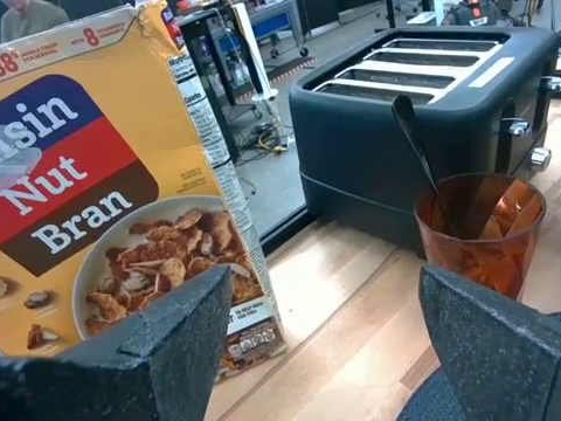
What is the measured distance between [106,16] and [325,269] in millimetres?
319

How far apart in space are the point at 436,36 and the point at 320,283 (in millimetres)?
342

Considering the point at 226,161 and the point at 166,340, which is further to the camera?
the point at 226,161

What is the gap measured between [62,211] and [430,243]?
0.267 m

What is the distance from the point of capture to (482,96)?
1.006ft

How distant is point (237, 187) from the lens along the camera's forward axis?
30.2 cm

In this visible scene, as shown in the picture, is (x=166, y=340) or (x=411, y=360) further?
(x=411, y=360)

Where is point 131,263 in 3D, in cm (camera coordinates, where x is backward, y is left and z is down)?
(-29.7, 11.6, 4.2)

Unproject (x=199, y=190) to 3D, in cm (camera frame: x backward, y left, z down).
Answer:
(-28.8, 6.1, -1.5)

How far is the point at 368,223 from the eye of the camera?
42.5 centimetres

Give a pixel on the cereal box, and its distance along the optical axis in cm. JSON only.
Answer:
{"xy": [68, 200], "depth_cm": 26.1}

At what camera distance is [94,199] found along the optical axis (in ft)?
0.878

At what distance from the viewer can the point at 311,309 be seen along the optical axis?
39.4cm

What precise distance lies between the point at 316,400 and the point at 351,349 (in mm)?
56

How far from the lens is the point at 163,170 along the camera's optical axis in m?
0.274

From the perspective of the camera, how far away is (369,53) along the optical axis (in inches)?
18.94

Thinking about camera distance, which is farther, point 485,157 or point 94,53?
point 485,157

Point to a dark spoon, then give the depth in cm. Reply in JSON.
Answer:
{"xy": [414, 139], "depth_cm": 30.7}

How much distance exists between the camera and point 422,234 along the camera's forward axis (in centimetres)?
29.2

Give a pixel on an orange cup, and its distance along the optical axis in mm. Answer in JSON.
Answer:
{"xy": [480, 228], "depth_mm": 330}
